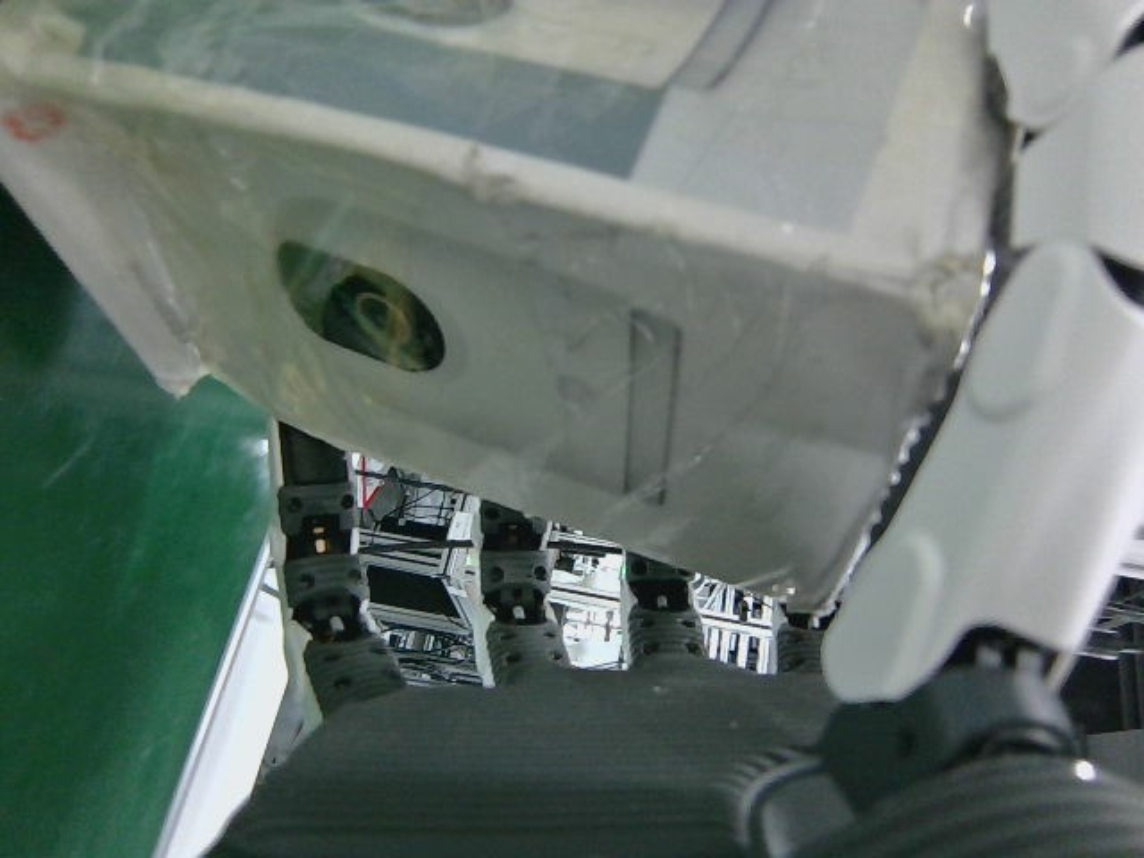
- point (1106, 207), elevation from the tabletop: 5.9 in.
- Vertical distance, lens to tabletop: 4.3 in.
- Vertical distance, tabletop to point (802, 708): 5.5 in.
